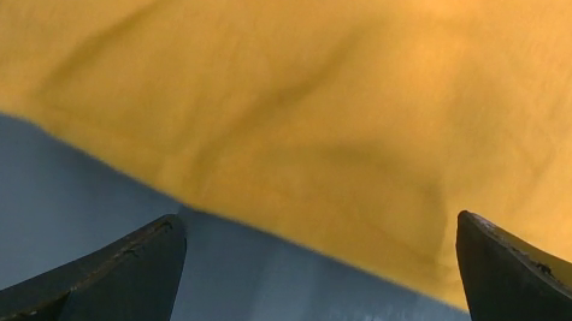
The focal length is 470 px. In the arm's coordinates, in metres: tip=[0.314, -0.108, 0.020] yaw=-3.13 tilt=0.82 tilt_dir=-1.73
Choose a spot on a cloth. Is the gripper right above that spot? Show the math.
Cloth: at (336, 61)
Spot straight below the gripper: (312, 220)
Offset right in the image: about 0.008 m
Offset up in the image: about 0.053 m
Image right, in the arm's axes = (cos(yaw), sin(yaw)) = (cos(-3.13), sin(-3.13)) = (-1.000, -0.012)
Image up, in the arm's axes = (-sin(yaw), cos(yaw)) = (0.012, -1.000)
Move = offset right * image right + offset up * image up = 0.008 * (-1.000, -0.012) + 0.053 * (0.012, -1.000) = (-0.007, -0.053) m
Target = tip + move = (0.314, -0.108) + (-0.007, -0.053) = (0.307, -0.161) m
Distance to move = sqrt((-0.007)^2 + (-0.053)^2) = 0.053 m
Lined up (within 0.02 m)? 0.053 >= 0.02, so no
